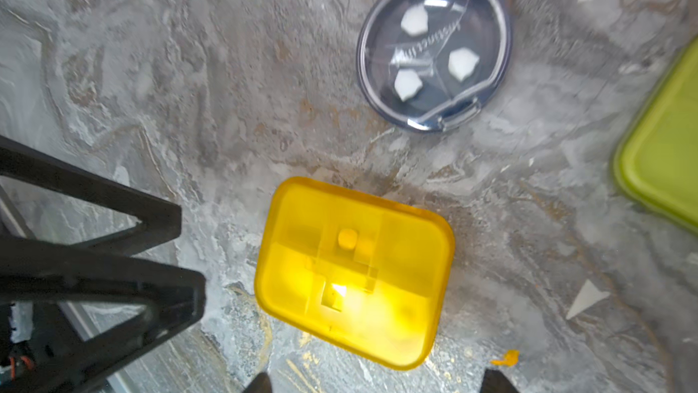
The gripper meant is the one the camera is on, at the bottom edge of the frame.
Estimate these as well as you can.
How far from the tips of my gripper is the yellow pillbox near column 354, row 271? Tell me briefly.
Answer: Around 6.8 cm, I'd say.
